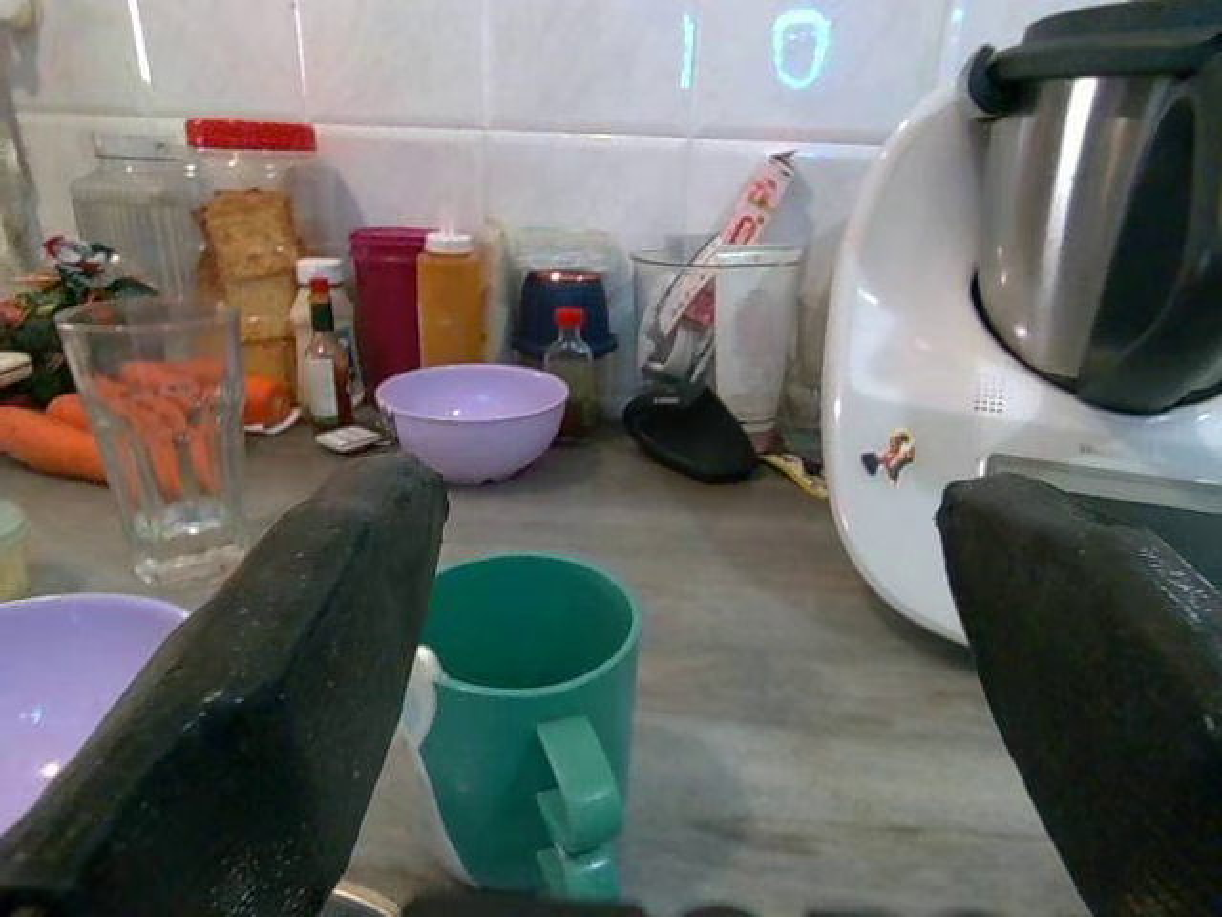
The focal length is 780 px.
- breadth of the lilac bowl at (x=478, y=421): 111 millimeters.
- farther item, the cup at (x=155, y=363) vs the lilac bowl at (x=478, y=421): The lilac bowl.
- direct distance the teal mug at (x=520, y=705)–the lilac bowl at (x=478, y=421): 315 millimeters.
